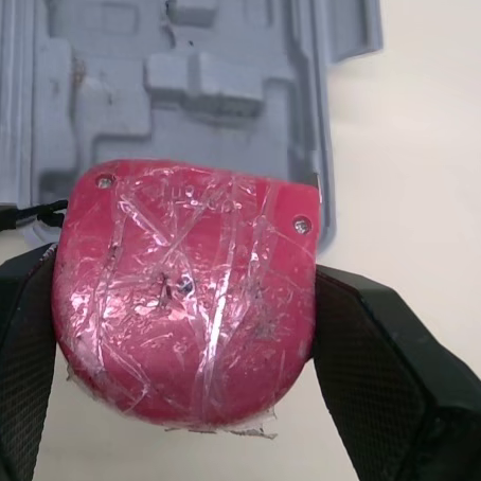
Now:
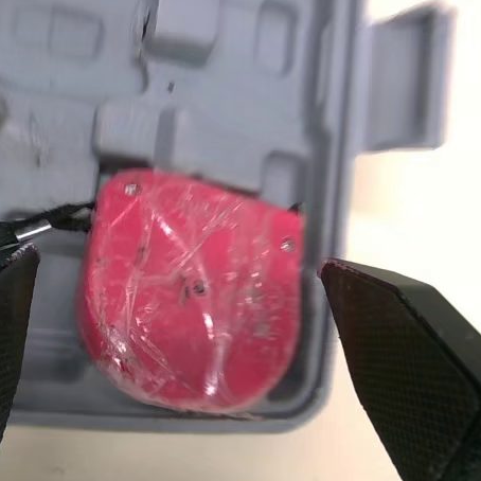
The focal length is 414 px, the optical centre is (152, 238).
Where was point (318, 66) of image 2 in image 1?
[291, 15]
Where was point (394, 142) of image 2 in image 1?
[351, 53]
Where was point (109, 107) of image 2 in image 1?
[153, 59]
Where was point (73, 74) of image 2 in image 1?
[125, 42]
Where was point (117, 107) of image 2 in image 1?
[158, 58]
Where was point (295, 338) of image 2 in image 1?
moved
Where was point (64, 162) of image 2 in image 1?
[128, 99]
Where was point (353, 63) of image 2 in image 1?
[314, 8]
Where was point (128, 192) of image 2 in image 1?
moved
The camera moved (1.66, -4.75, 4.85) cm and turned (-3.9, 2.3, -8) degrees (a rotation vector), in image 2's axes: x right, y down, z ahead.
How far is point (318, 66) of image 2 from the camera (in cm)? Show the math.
Match in image 1: (291, 15)
Lens distortion: small
Corrected for the turn = (291, 15) rotated by (3.9, -2.3, 8) degrees = (310, 2)
Parallax in y = 2 - 66 = -64 px
Pixels from centre = 2 - 238 = -236 px
Depth = (focal length * move down - pixels from centre * move ahead) / parallax = (414 * (-4.75) - (-236) * 4.85) / (-64) = (-1966.5 - (-1144.6)) / (-64) = -821.9 / (-64) = 12.8 cm
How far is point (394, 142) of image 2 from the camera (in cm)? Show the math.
Match in image 1: (351, 53)
Lens distortion: small
Corrected for the turn = (351, 53) rotated by (3.9, -2.3, 8) degrees = (363, 51)
Parallax in y = 51 - 142 = -91 px
Pixels from centre = 51 - 238 = -187 px
Depth = (focal length * move down - pixels from centre * move ahead) / parallax = (414 * (-4.75) - (-187) * 4.85) / (-91) = (-1966.5 - (-906.95)) / (-91) = -1059.55 / (-91) = 11.6 cm
